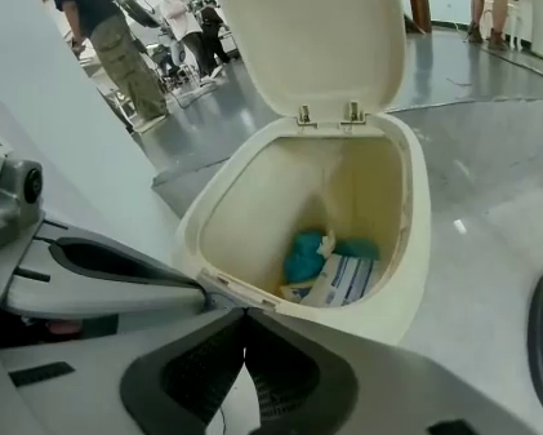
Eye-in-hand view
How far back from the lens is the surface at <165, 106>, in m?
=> Somewhere near 1.264 meters.
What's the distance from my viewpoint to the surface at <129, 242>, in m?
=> 0.419 meters or so.
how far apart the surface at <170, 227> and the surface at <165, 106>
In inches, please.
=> I'd say 49.6 inches.
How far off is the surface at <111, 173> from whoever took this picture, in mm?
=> I'd estimate 386 millimeters.
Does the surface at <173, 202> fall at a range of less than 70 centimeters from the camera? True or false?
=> True
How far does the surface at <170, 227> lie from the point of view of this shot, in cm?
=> Close to 57.4 centimeters.
